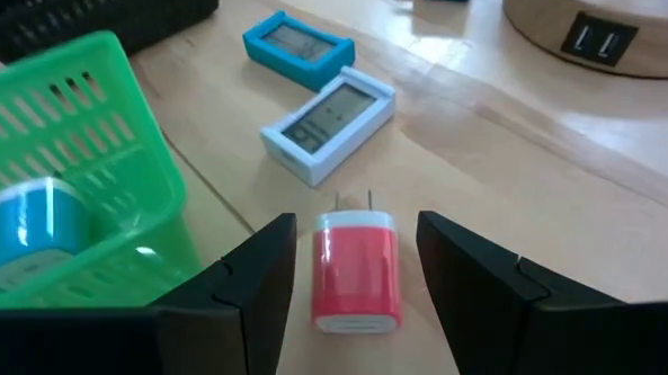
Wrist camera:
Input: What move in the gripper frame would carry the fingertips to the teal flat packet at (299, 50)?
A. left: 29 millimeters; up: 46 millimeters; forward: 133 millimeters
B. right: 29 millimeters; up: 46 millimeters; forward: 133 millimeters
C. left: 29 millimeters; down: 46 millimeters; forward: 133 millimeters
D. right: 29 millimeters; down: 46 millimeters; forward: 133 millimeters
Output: A
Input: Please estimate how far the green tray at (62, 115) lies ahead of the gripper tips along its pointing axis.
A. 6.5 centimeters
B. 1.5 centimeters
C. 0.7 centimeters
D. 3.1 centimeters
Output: A
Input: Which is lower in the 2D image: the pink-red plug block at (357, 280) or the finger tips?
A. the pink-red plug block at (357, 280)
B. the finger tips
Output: A
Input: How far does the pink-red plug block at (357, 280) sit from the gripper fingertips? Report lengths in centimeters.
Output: 1.8 centimeters
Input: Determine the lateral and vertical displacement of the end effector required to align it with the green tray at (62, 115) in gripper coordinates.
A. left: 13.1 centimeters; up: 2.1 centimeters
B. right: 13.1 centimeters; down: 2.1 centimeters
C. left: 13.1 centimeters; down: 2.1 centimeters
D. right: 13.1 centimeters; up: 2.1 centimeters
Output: A
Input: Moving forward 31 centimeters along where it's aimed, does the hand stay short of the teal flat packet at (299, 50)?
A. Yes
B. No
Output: B
